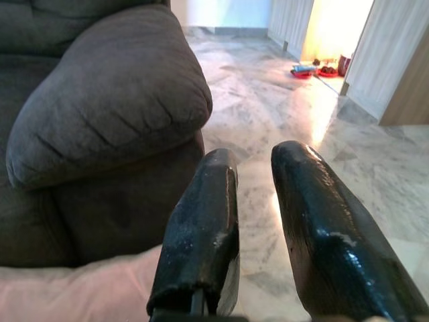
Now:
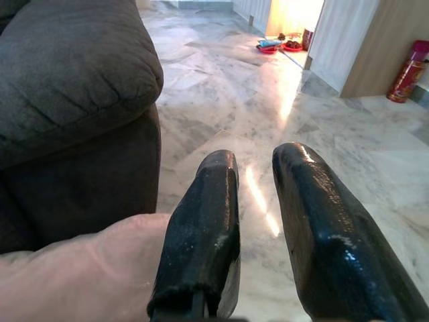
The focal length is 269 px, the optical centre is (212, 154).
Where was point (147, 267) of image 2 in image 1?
hidden
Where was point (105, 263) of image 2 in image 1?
[141, 287]
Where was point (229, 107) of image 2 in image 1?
[262, 130]
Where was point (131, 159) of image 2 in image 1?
[174, 182]
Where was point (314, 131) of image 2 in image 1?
[351, 159]
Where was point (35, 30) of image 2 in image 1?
[96, 55]
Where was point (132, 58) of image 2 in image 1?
[186, 82]
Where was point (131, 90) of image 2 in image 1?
[184, 114]
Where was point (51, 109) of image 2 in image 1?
[107, 129]
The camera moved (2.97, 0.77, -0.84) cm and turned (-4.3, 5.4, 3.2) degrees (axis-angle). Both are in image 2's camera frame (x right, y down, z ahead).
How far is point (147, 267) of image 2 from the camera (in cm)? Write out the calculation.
In image 1: hidden, so can't triangulate
Depth by eye ≈ 39.8 cm
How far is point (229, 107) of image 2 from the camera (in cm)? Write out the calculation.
In image 1: (262, 130)
Lens distortion: small
Corrected for the turn = (262, 130) rotated by (4.3, -5.4, -3.2) degrees = (235, 108)
Disparity in x = 235 - 229 = 6 px, too small to triangulate
Depth by eye ≈ 133.9 cm
